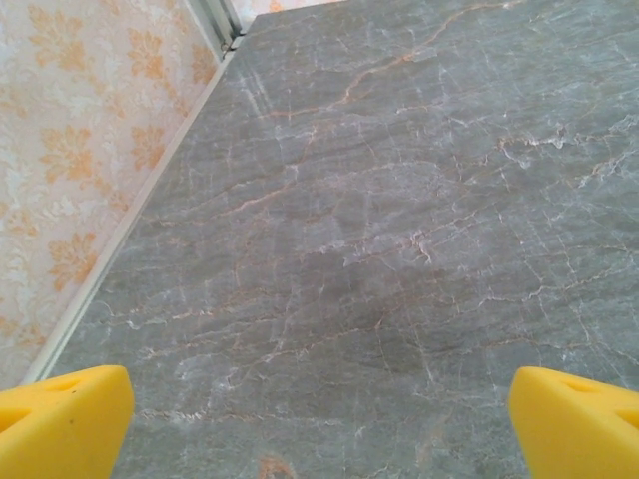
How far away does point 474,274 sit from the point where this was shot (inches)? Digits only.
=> 8.3
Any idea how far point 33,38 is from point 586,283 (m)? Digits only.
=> 0.418
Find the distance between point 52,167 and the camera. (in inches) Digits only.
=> 13.0
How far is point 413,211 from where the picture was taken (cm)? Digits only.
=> 24.5
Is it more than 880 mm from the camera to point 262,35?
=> No.
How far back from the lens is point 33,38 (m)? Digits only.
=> 0.309
